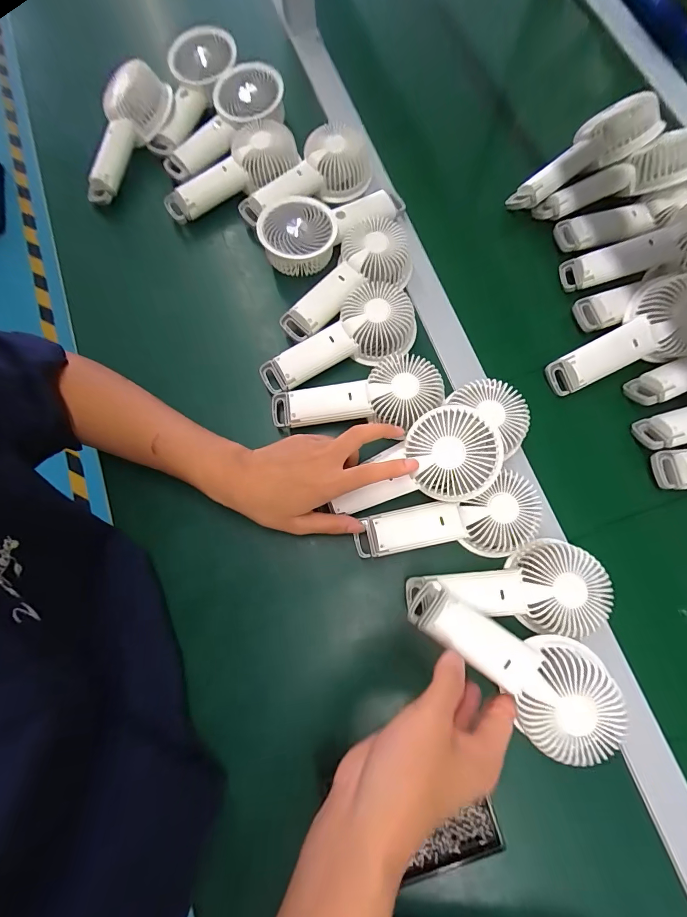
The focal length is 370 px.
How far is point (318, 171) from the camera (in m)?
0.445
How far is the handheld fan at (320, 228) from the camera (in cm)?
44.4
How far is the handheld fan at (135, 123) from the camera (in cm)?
47.7
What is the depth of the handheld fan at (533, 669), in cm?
31.2
